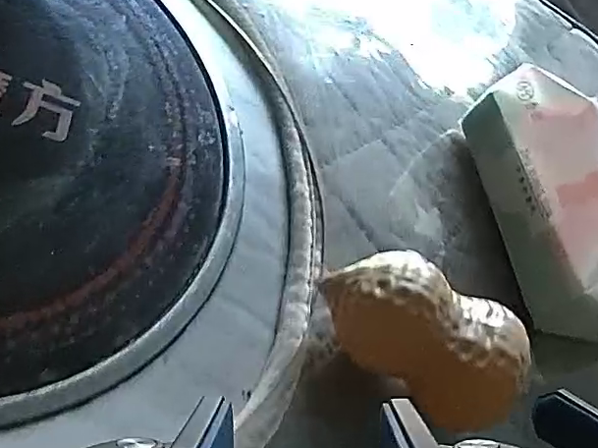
<question>Is the peanut toy or the tissue box near column 580, row 206 the larger object in real life?</question>
<answer>the tissue box</answer>
<question>Which way in the image, up or down, should the robot move the round black cooker plate near column 70, row 177 to put it at the peanut toy?</question>
<answer>down</answer>
<question>in this photo, which way does the round black cooker plate near column 70, row 177 have to slide to end up at the tissue box near column 580, row 206: right or left?</question>
<answer>right</answer>
<question>To drag the peanut toy across to the tissue box near column 580, row 206, does it go up or down in the image?</question>
<answer>up</answer>
